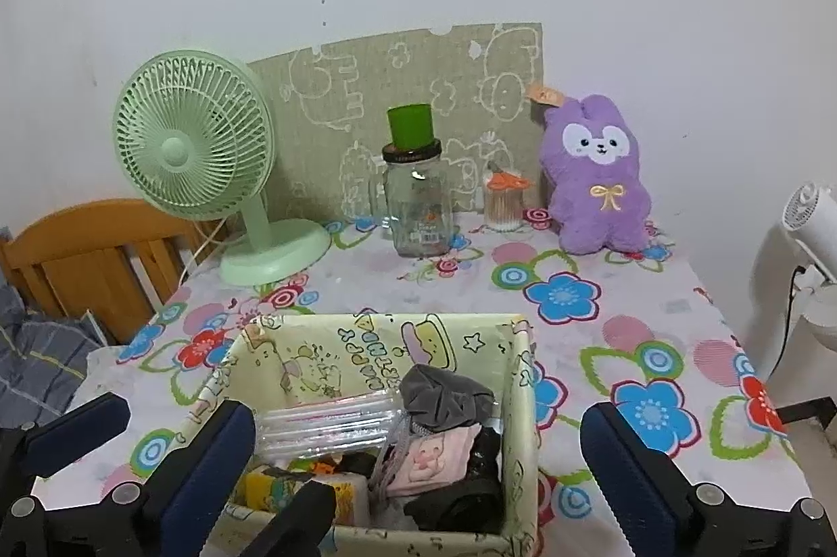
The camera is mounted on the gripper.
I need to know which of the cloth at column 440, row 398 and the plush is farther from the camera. The plush.
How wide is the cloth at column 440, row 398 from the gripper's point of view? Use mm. 39 mm.
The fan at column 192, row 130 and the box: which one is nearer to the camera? The box.
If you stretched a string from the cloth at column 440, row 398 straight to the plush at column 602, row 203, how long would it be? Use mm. 343 mm.
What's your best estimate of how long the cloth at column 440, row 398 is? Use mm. 58 mm.
